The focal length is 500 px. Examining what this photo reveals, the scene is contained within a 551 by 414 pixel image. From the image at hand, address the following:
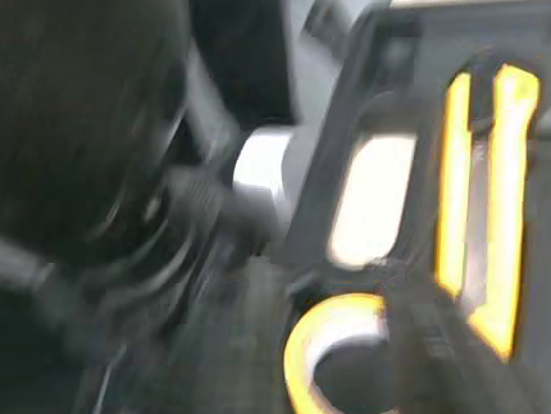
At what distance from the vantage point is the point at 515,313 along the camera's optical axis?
0.534 ft

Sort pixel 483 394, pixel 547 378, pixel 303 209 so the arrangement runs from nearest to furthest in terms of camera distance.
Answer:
pixel 483 394 → pixel 547 378 → pixel 303 209

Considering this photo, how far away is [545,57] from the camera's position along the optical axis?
0.228 metres

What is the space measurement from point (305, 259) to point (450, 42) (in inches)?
5.54

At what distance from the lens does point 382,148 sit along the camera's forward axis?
23.8 cm

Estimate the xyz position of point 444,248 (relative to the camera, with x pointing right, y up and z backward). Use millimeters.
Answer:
(62, -15, -183)

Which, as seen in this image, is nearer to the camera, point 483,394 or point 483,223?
point 483,394

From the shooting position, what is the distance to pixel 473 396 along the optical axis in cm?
6.1

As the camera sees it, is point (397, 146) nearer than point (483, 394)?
No

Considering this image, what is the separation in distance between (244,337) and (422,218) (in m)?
0.136

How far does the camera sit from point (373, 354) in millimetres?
169

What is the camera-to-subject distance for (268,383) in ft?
0.221

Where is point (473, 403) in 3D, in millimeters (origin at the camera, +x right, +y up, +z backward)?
(24, -24, -60)

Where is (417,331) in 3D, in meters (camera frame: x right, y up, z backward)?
(0.020, -0.018, -0.072)

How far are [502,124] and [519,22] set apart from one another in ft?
0.234

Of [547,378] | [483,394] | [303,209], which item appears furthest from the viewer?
[303,209]

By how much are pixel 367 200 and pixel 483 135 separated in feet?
0.184

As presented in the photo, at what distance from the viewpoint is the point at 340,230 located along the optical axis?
0.218 metres

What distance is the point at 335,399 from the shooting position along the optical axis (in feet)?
0.541

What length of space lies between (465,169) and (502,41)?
0.276 feet

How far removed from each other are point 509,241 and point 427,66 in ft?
0.355

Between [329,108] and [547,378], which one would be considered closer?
[547,378]

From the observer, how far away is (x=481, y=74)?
230 millimetres
